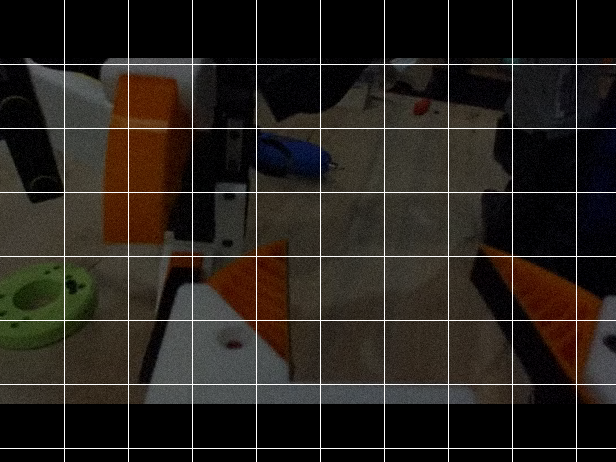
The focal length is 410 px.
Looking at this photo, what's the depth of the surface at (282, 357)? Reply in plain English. 13 centimeters, roughly.
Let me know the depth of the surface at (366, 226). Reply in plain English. The camera is 51 centimeters from the surface at (366, 226).
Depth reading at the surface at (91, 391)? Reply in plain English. Roughly 30 centimeters from the viewpoint.
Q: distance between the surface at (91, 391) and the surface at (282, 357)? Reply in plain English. It comes to 24 centimeters.
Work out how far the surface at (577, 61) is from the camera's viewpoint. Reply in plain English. Its depth is about 35 centimeters.
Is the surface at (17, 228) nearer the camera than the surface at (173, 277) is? No
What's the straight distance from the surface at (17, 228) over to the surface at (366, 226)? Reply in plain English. About 40 centimeters, straight-line.
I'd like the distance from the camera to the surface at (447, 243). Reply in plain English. Close to 49 centimeters.
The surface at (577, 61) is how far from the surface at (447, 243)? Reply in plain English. Estimated: 22 centimeters.
